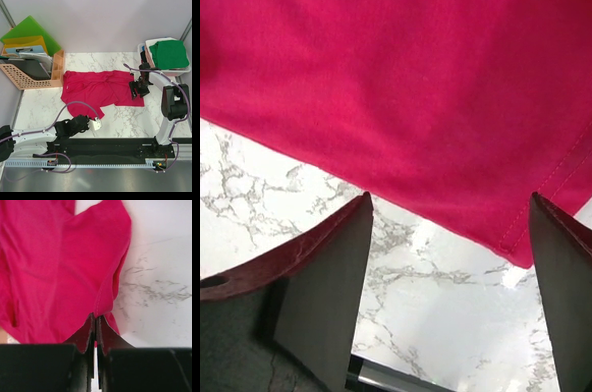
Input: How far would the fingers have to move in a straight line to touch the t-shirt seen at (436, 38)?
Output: approx. 6.1 centimeters
